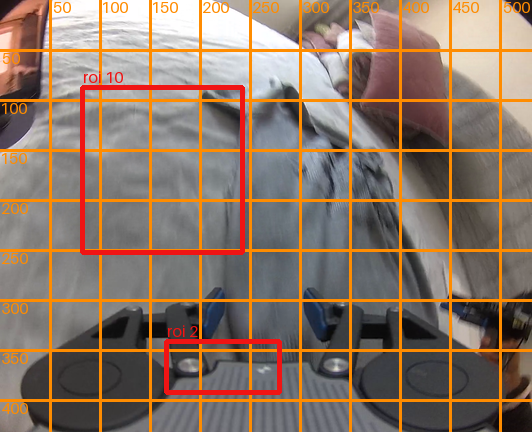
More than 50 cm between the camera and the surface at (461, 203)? yes
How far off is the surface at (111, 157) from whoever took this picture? 16.0 cm
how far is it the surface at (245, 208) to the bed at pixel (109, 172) 12.0 cm
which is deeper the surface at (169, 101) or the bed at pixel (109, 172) the surface at (169, 101)
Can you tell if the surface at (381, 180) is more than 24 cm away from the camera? yes
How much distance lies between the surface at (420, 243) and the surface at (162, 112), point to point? 56.0 cm
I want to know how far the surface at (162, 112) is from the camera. 21.7 cm
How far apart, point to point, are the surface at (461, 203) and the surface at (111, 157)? 108.8 cm
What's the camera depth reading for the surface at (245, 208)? 21.9 cm
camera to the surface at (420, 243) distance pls 49.1 cm
